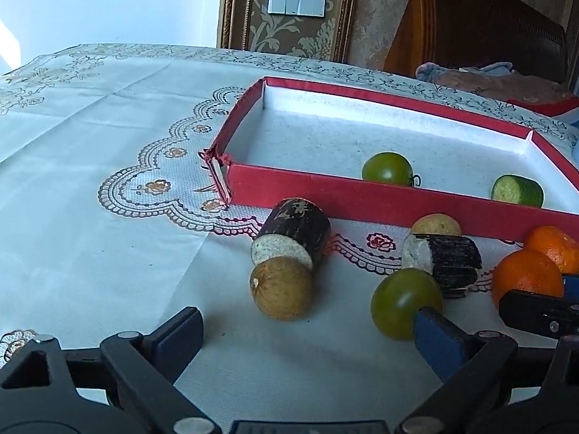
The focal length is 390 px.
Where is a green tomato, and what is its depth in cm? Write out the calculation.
Pixel: (388, 168)
Edges: (364, 164), (413, 171)
Size in the image = √((413 − 364)² + (171 − 164)²) = 49 px
True size ≈ 3.4 cm
Distance = focal length × true size ÷ size in the image = 390 × 3.4 ÷ 49 = 27.1 cm
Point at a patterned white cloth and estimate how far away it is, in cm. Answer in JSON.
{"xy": [53, 186], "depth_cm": 23.4}
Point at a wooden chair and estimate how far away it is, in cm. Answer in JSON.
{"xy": [480, 19], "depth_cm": 133.3}
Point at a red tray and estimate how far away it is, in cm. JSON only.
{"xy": [418, 206], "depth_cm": 23.6}
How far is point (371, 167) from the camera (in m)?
0.262
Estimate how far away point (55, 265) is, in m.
0.176
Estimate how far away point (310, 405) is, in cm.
14.0
